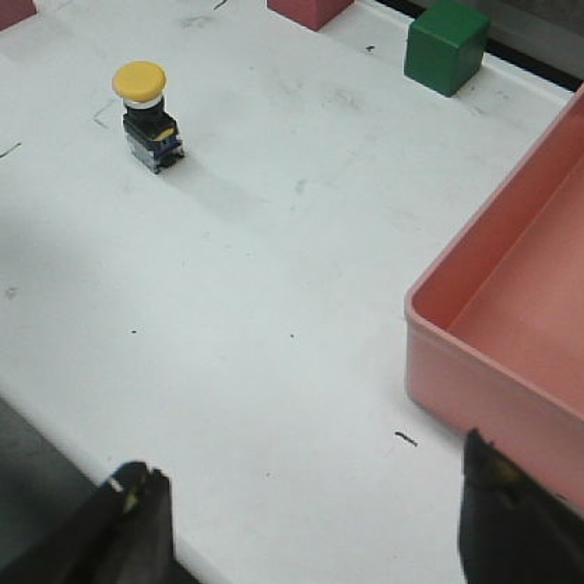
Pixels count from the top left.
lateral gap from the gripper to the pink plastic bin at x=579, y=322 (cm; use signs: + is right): +18
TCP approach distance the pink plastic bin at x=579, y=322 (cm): 33
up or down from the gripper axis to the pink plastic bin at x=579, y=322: down
